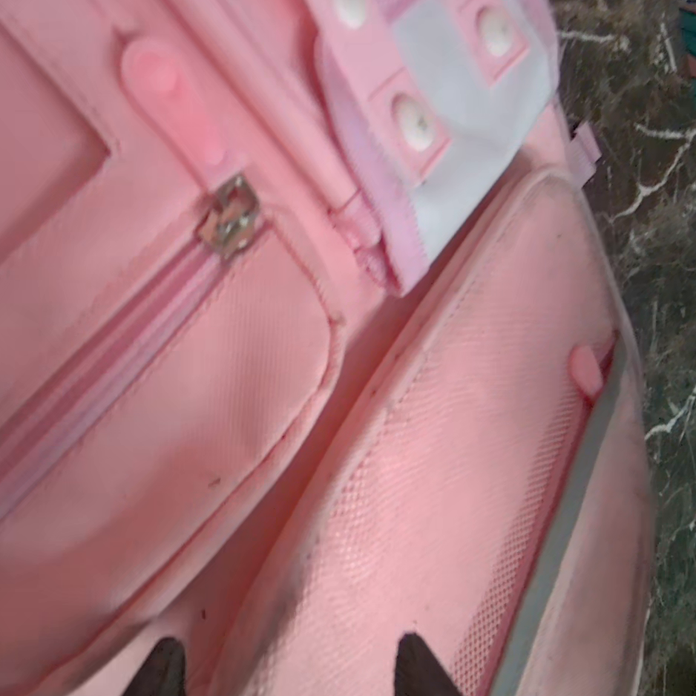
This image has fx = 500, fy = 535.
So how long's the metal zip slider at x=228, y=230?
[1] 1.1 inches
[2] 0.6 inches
2

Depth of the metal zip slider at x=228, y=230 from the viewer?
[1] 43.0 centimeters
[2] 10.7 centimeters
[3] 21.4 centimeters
2

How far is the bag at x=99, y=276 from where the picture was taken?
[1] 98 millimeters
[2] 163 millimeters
1

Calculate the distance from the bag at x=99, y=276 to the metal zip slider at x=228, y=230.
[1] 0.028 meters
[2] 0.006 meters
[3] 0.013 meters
1

